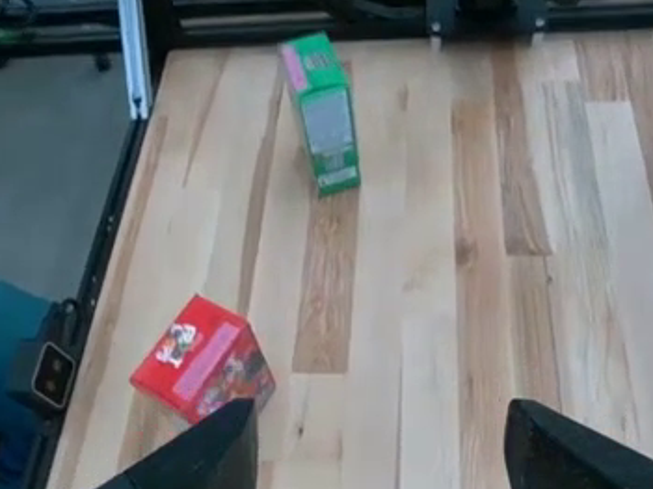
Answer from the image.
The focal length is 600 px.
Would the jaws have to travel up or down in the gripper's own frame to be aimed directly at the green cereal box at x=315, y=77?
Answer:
Up
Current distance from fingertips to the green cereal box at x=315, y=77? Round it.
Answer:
17 in
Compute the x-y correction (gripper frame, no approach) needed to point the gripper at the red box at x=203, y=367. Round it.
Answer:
Left: 3 in, then down: 4 in
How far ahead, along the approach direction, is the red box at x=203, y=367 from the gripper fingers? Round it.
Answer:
10 in
